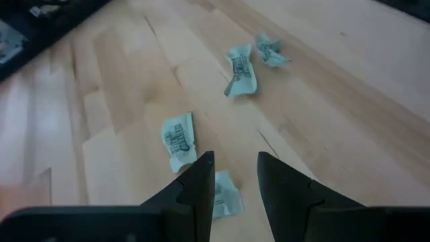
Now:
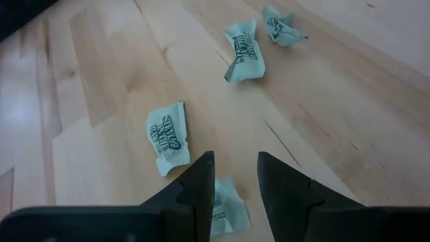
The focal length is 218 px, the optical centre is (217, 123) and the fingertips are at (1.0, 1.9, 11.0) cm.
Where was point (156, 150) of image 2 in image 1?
[170, 151]
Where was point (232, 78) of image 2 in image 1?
[231, 93]
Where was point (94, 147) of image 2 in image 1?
[118, 150]
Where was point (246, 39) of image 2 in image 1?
[242, 61]
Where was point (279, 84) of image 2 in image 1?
[268, 98]
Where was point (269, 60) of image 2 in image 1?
[261, 79]
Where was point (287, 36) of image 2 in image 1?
[274, 60]
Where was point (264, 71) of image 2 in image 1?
[256, 88]
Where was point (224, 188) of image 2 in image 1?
[223, 180]
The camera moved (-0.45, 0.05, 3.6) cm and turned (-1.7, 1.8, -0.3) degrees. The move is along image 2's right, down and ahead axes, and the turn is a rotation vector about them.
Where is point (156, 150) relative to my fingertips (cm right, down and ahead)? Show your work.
Same point in image 1: (170, 151)
Lens distortion: small
Corrected for the turn = (170, 151) rotated by (1.7, -1.8, 0.3) degrees = (163, 144)
Disparity in x = 163 − 156 = 7 px, too small to triangulate
Depth by eye ≈ 15.0 cm
Right of the camera = (x − centre x) × depth ÷ focal length = (156 − 217) × 15.0 ÷ 218 = -4.2 cm
Down from the camera = (y − centre y) × depth ÷ focal length = (150 − 123) × 15.0 ÷ 218 = 1.9 cm
From the fingertips = (right, down, depth) − fingertips = (-4.2, 1.9, 15.0) − (1.0, 1.9, 11.0) = (-5.2, 0.0, 4.0) cm
Between the fingers? no
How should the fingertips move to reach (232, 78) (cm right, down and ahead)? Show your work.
Same point in image 1: (231, 93)
Lens distortion: small
Corrected for the turn = (231, 93) rotated by (1.7, -1.8, 0.3) degrees = (224, 86)
Disparity in x = 224 − 232 = -8 px, too small to triangulate
Depth by eye ≈ 15.3 cm
Right of the camera = (x − centre x) × depth ÷ focal length = (232 − 217) × 15.3 ÷ 218 = 1.1 cm
Down from the camera = (y − centre y) × depth ÷ focal length = (78 − 123) × 15.3 ÷ 218 = -3.2 cm
From the fingertips = (right, down, depth) − fingertips = (1.1, -3.2, 15.3) − (1.0, 1.9, 11.0) = (0.1, -5.1, 4.3) cm
Between the fingers? no
